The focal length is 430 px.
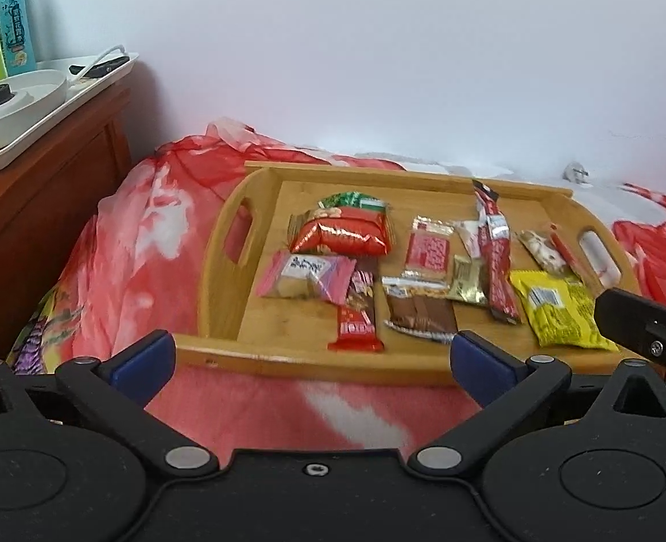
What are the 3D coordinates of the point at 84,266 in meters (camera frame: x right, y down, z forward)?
(-0.238, 0.001, 0.364)

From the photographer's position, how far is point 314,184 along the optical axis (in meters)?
0.46

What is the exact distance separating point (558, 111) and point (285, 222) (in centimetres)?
42.5

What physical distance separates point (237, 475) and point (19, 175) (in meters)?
0.36

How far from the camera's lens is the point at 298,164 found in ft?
1.50

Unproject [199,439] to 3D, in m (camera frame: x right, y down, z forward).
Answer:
(-0.083, 0.108, 0.249)

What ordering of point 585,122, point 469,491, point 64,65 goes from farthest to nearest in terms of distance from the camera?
point 585,122
point 64,65
point 469,491

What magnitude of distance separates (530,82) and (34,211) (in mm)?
615

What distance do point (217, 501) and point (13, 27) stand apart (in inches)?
24.95

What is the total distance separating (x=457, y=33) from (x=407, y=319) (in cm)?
39.0

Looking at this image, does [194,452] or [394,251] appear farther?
[394,251]

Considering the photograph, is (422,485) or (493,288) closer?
(422,485)

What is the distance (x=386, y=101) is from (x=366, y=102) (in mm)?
28

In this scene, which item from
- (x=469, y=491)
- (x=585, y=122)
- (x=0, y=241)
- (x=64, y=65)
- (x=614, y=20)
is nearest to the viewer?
(x=469, y=491)

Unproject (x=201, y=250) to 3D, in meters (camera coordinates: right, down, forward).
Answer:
(-0.120, -0.017, 0.380)

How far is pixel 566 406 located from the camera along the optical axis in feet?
0.28

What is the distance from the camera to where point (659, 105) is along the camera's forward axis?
0.49 m

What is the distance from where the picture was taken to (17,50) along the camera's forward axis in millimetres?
409

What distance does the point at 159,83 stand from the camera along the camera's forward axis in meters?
0.53

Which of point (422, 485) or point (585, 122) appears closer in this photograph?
point (422, 485)

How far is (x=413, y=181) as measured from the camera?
45.4cm

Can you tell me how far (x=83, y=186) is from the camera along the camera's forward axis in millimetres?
417

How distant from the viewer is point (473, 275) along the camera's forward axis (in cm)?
33.4
